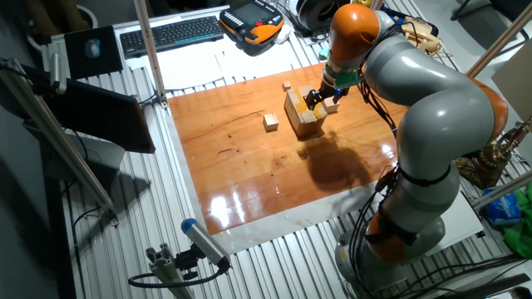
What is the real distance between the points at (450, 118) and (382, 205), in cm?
33.0
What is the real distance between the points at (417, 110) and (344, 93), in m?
0.585
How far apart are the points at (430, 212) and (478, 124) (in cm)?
24.8
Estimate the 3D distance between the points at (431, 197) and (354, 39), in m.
0.433
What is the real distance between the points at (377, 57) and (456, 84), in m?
0.183
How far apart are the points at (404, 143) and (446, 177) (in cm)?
13.3
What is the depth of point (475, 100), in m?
0.711
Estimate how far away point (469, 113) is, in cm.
70.1
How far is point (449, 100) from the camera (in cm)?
71.9
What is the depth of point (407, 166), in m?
0.787
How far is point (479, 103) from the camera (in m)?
0.708
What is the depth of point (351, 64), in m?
1.065
